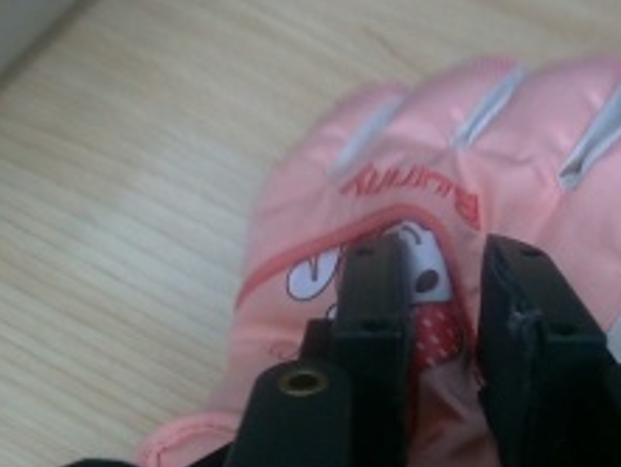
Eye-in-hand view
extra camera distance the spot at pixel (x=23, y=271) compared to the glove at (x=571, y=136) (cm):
7.6
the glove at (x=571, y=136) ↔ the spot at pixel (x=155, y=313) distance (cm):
13.0
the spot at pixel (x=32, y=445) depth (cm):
17.4
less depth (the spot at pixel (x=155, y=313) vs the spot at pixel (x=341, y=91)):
spot at pixel (x=155, y=313)
